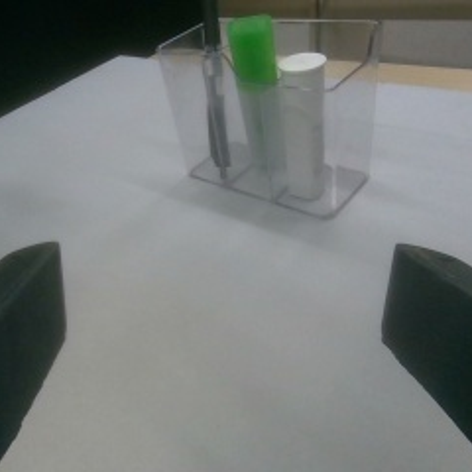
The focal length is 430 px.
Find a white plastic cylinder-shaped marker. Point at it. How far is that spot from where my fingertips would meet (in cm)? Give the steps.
Where the fingertips would meet: at (217, 269), depth ≈ 11.2 cm
White plastic cylinder-shaped marker: at (301, 65), depth ≈ 23.5 cm
Ahead = object depth − fingertip depth = 23.5 − 11.2 = 12.3 cm
Right of the fingertips ≈ 5.6 cm
Down from the fingertips ≈ -10.3 cm
Straight-line distance = √(ahead² + right² + down²) = √(12.3² + 5.6² + (-10.3)²) = 17.0 cm
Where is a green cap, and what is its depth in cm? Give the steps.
Position in the image: (250, 28)
Edge pixels: (232, 53), (273, 48)
Size in pixels = √((273 − 232)² + (53 − 48)²) = 41 px
True size ≈ 2.2 cm
Distance = focal length × true size ÷ size in pixels = 430 × 2.2 ÷ 41 = 23.1 cm
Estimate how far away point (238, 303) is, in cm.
23.5
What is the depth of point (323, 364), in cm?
19.7
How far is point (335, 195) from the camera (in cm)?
25.9
